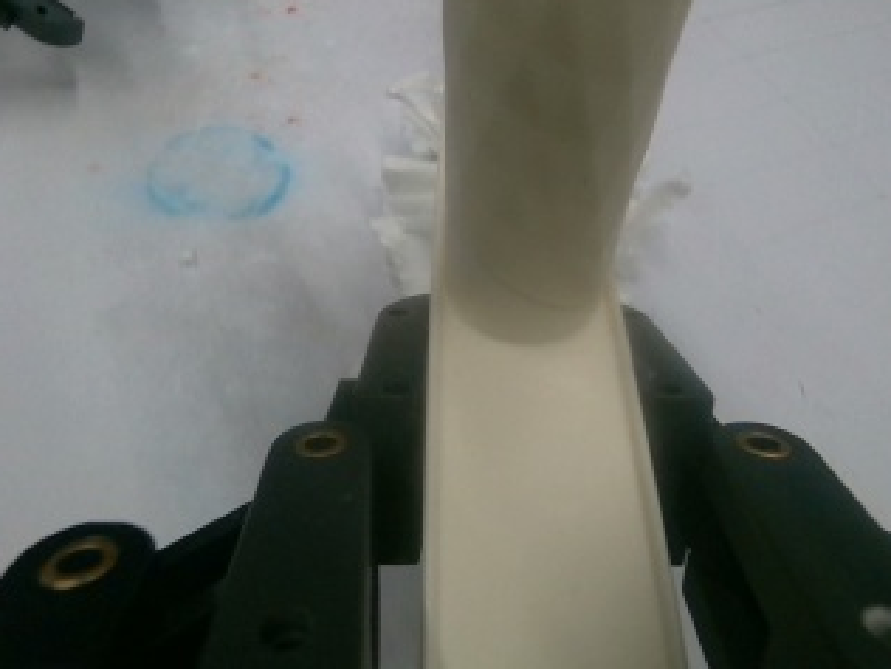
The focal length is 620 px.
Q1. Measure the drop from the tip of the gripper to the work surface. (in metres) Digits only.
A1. 0.068

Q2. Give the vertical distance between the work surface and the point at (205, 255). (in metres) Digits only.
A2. 0.000

